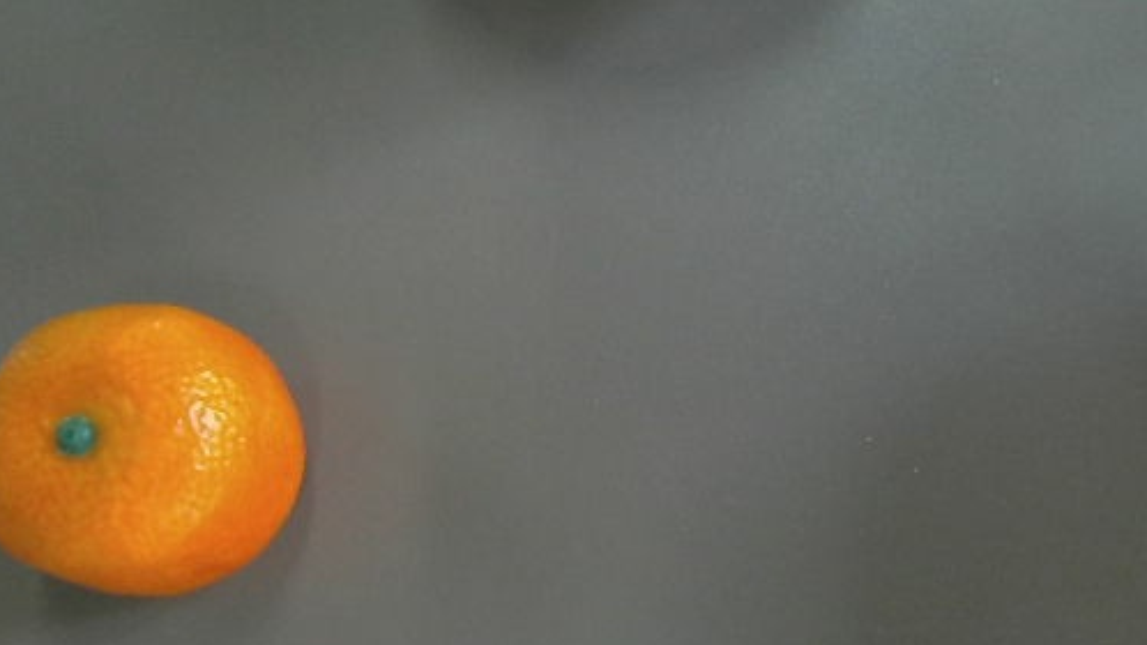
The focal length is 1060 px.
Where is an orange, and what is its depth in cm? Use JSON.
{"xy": [141, 450], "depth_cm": 23.7}
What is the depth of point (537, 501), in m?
0.286
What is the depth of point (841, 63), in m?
0.301
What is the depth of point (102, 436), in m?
0.237
